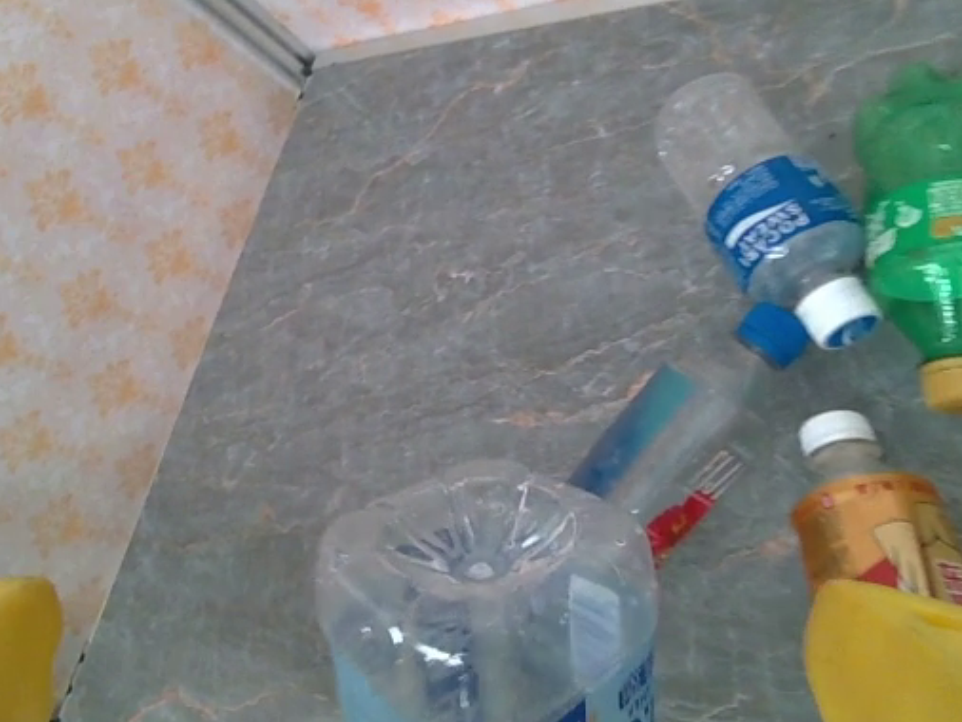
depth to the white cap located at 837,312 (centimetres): 33.7
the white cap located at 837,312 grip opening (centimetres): 3.1
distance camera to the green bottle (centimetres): 30.6
